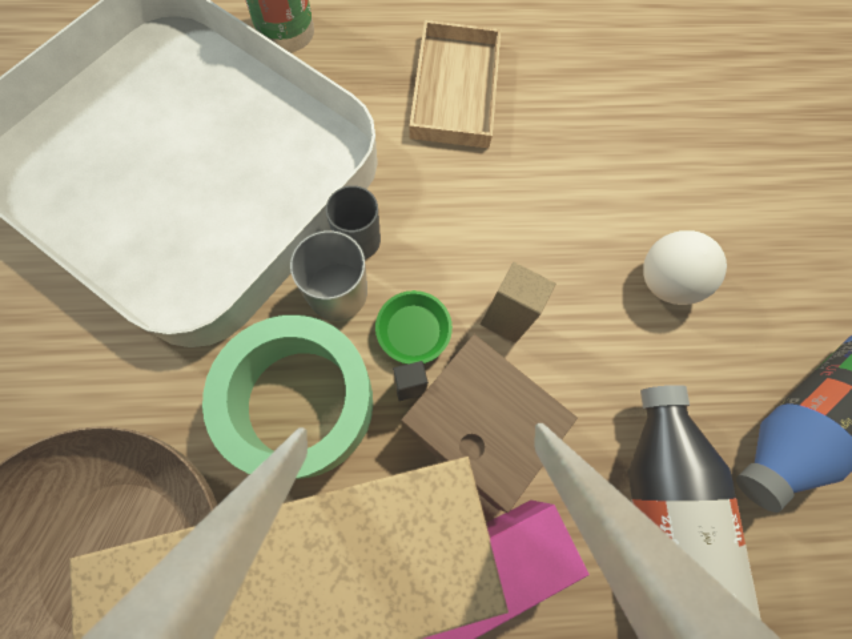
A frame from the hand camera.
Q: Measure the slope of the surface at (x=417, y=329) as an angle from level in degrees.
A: 0 degrees
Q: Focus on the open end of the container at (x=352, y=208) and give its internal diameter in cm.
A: 3.5 centimeters
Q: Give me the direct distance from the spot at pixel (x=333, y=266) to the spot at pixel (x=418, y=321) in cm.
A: 8.1 centimeters
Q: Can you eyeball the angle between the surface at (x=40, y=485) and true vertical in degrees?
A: 51 degrees
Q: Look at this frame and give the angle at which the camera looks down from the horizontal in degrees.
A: 73 degrees
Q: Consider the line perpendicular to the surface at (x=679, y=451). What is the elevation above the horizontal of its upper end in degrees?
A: 56 degrees
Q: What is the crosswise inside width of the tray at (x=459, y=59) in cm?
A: 6.6 centimeters
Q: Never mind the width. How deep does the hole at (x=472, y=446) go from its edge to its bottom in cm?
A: 0.6 centimeters
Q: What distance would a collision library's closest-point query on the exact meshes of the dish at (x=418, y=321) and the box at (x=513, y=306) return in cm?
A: 2.3 centimeters
